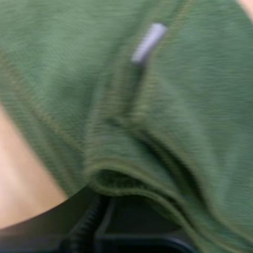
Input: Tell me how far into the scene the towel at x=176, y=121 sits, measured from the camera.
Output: 13.2 centimeters
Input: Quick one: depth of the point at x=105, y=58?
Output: 13.5 centimeters
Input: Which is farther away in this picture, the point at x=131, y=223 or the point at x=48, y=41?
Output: The point at x=48, y=41
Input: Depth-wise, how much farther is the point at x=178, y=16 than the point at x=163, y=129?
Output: 2.0 centimeters
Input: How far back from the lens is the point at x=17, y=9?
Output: 12.5 centimeters
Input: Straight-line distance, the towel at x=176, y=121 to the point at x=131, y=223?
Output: 8.4 centimeters
